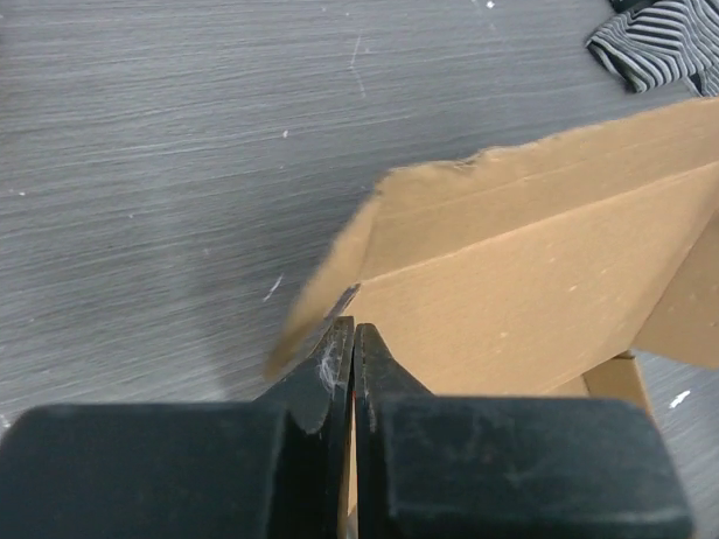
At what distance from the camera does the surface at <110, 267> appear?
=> 12.2in
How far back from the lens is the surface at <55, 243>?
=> 11.8in
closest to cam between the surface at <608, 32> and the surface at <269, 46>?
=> The surface at <269, 46>
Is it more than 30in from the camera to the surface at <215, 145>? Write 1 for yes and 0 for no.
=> 0
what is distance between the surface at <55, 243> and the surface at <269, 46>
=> 8.6in
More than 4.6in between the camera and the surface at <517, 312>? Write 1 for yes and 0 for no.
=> 1
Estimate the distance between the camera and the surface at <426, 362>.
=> 8.9in
